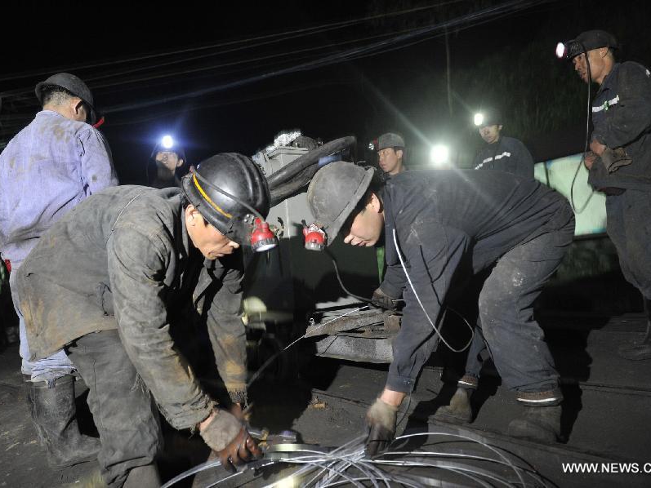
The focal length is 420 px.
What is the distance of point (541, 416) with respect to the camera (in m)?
2.34

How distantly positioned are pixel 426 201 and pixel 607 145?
207 centimetres

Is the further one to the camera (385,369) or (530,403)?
(385,369)

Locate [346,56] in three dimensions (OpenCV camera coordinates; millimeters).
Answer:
(552, -4879, 11039)

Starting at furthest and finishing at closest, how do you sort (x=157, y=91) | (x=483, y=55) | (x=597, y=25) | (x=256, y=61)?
(x=157, y=91) > (x=256, y=61) > (x=483, y=55) > (x=597, y=25)

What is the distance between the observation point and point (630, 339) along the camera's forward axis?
393 cm

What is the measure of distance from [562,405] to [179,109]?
1709cm

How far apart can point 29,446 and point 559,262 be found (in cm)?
381

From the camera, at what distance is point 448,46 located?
11.6 metres

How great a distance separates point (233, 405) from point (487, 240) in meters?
1.86

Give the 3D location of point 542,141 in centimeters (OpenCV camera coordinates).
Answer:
(427, -202, 839)

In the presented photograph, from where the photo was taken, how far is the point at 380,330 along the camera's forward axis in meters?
3.22

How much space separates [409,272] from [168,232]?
4.05ft

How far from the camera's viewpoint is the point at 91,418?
340 cm

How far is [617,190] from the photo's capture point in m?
3.27

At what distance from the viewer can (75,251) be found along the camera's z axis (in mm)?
2121

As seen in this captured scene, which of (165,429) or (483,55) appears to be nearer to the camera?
(165,429)

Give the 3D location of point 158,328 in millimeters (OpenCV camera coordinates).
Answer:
(-731, 369, 1841)

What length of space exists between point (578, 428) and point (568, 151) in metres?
6.61

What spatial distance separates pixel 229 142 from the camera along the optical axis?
2160cm

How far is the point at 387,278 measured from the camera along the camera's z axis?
10.2 feet

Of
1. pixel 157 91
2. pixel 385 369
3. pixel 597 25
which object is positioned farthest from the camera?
pixel 157 91

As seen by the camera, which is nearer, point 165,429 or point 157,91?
point 165,429
